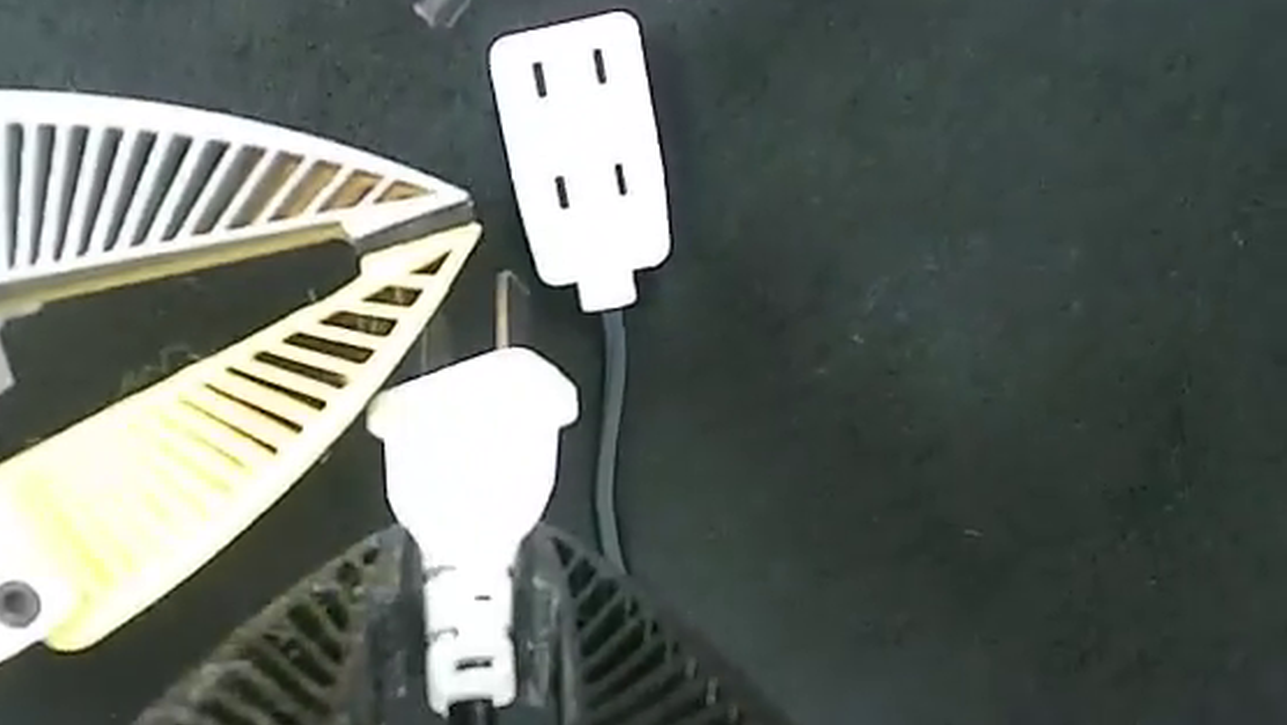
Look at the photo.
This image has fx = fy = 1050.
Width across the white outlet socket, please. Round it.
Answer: 0.03 m
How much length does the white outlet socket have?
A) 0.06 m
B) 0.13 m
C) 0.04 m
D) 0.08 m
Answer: A) 0.06 m
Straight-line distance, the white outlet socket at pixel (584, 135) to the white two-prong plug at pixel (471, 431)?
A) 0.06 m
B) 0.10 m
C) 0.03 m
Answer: B) 0.10 m
